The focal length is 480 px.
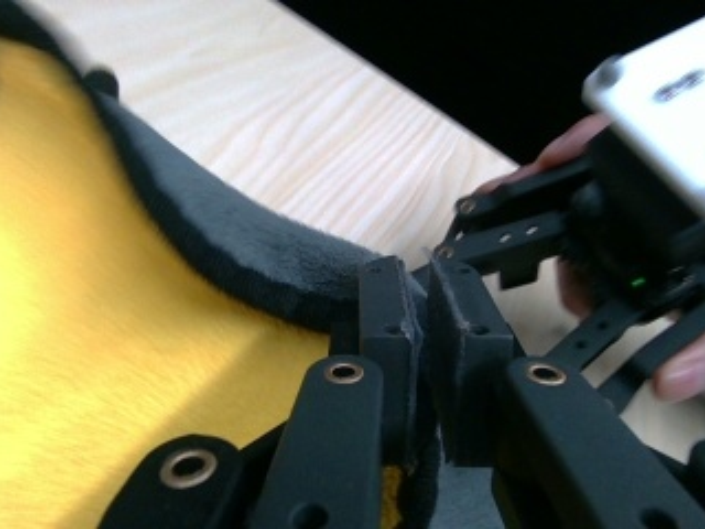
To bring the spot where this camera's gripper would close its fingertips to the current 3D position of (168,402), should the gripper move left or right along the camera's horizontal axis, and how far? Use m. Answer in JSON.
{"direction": "left", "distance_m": 0.074}

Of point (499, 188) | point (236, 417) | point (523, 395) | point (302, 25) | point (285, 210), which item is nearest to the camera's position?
point (523, 395)

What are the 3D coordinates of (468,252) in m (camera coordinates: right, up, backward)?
(0.044, 0.005, -0.178)

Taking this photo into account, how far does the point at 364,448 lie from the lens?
5.6 cm

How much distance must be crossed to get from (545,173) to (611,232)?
39 millimetres

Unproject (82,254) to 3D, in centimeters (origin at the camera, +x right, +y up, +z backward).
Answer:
(-10.0, 0.4, -17.9)

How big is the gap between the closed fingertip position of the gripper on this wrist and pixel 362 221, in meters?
0.144

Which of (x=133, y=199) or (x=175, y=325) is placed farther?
(x=133, y=199)

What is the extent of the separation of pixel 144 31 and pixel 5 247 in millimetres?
179

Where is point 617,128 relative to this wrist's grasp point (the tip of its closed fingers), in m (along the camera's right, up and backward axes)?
(0.053, 0.041, -0.007)

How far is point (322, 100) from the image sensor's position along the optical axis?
12.52 inches

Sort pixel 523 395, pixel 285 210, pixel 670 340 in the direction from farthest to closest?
pixel 285 210, pixel 670 340, pixel 523 395

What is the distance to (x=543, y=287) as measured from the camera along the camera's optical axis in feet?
0.909

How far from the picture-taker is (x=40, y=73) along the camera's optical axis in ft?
0.741

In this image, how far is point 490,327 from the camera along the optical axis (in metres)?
0.078

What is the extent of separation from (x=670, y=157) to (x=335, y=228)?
0.156m

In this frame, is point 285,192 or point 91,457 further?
point 285,192

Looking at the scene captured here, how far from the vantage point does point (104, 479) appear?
0.449 ft

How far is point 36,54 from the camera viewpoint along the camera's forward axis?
232mm

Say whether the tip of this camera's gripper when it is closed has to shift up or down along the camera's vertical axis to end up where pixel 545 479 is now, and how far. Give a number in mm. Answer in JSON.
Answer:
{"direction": "down", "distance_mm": 19}

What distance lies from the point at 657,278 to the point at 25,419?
193mm

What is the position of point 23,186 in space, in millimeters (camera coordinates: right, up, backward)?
(-128, 30, -189)

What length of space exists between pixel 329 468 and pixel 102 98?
0.213 metres

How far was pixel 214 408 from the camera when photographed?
160mm

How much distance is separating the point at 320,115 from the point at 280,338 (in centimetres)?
17.0

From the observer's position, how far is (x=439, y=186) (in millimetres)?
306

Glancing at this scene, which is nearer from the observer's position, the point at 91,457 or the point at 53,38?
the point at 91,457
